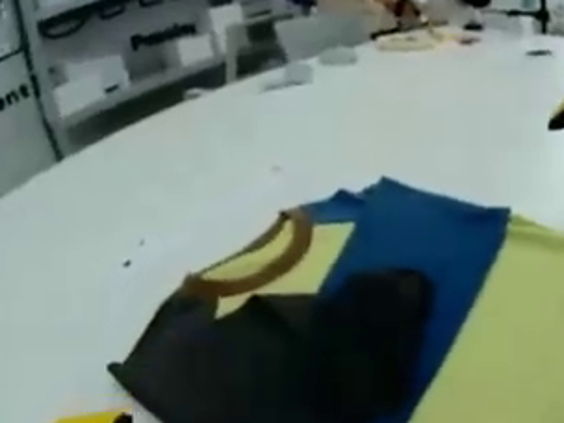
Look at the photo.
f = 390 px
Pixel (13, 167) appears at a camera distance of 2.033 metres.
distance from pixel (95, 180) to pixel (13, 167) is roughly 1.952 metres
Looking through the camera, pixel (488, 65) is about 0.879 metres away.
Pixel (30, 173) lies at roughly 2.118 metres from the camera.
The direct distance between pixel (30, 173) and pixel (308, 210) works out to 2.383 metres.
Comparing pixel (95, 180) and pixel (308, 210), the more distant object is pixel (95, 180).
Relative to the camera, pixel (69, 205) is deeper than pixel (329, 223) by 0.211 metres.
